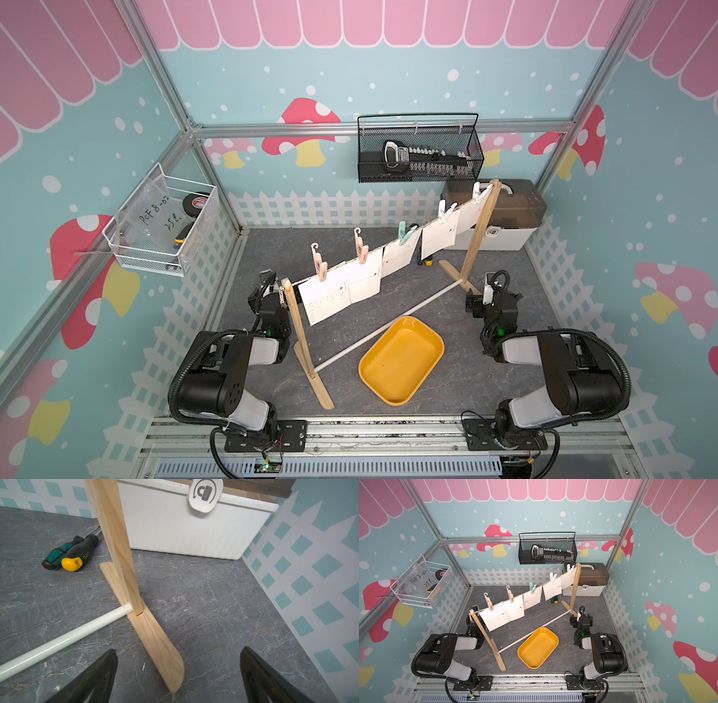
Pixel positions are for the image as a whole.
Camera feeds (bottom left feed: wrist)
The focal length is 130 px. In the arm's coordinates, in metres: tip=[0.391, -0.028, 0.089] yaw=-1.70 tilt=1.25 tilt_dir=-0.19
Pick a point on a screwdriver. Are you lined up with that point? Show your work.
Screwdriver: at (71, 556)
Going straight down, the gripper lands at: (166, 679)
Gap right in the picture: about -0.175 m
Gap up in the picture: about 0.154 m
Picture right, in the arm's axes = (cos(yaw), sin(yaw)) = (cos(-1.70), sin(-1.70)) = (-0.129, -0.992)
Picture up, in the arm's axes = (-sin(yaw), cos(yaw)) = (0.992, -0.129)
Move = gap right * picture right + gap up * picture up = -0.175 * (-0.129, -0.992) + 0.154 * (0.992, -0.129) = (0.175, 0.154) m
Goal = tip + move = (0.391, -0.028) + (0.175, 0.154) = (0.566, 0.126) m
Distance to move = sqrt(0.175^2 + 0.154^2) = 0.233 m
Lined up (within 0.02 m)? 0.233 >= 0.02, so no
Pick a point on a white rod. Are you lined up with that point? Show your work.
White rod: at (58, 644)
Going straight down, the gripper lands at: (166, 679)
Gap right in the picture: about -0.124 m
Gap up in the picture: about 0.025 m
Picture right, in the arm's axes = (cos(yaw), sin(yaw)) = (cos(-1.70), sin(-1.70)) = (-0.129, -0.992)
Picture up, in the arm's axes = (-sin(yaw), cos(yaw)) = (0.992, -0.129)
Move = gap right * picture right + gap up * picture up = -0.124 * (-0.129, -0.992) + 0.025 * (0.992, -0.129) = (0.041, 0.120) m
Goal = tip + move = (0.391, -0.028) + (0.041, 0.120) = (0.432, 0.092) m
Distance to move = sqrt(0.041^2 + 0.120^2) = 0.127 m
Lined up (within 0.02 m)? 0.127 >= 0.02, so no
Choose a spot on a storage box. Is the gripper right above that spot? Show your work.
Storage box: at (184, 527)
Going straight down, the gripper lands at: (166, 679)
Gap right in the picture: about 0.015 m
Gap up in the picture: about 0.236 m
Picture right, in the arm's axes = (cos(yaw), sin(yaw)) = (cos(-1.70), sin(-1.70)) = (-0.129, -0.992)
Picture up, in the arm's axes = (-sin(yaw), cos(yaw)) = (0.992, -0.129)
Move = gap right * picture right + gap up * picture up = 0.015 * (-0.129, -0.992) + 0.236 * (0.992, -0.129) = (0.232, -0.045) m
Goal = tip + move = (0.391, -0.028) + (0.232, -0.045) = (0.623, -0.073) m
Distance to move = sqrt(0.232^2 + (-0.045)^2) = 0.236 m
Lined up (within 0.02 m)? 0.236 >= 0.02, so no
